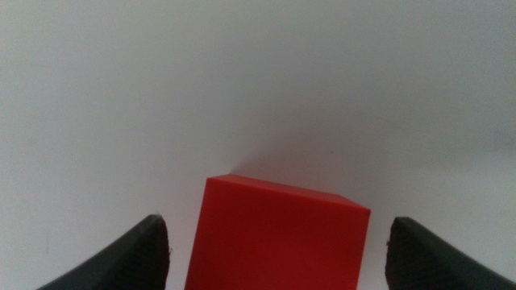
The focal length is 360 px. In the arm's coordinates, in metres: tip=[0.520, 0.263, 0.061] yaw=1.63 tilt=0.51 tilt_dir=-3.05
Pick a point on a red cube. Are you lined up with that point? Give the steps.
Red cube: at (278, 234)
Spot straight below the gripper: (275, 245)
Error right in the image ≈ 0.001 m
Error up in the image ≈ 0.004 m
Image right, in the arm's axes = (cos(yaw), sin(yaw)) = (cos(1.63), sin(1.63)) = (-0.059, 0.998)
Image up, in the arm's axes = (-sin(yaw), cos(yaw)) = (-0.998, -0.059)
Move = error right × image right + error up × image up = 0.001 × (-0.059, 0.998) + 0.004 × (-0.998, -0.059) = (-0.004, 0.001) m
Goal = tip + move = (0.520, 0.263) + (-0.004, 0.001) = (0.516, 0.264) m
Length of the move = √((-0.004)² + 0.001²) = 0.004 m
Lined up (within 0.02 m)? 0.004 < 0.02, so yes
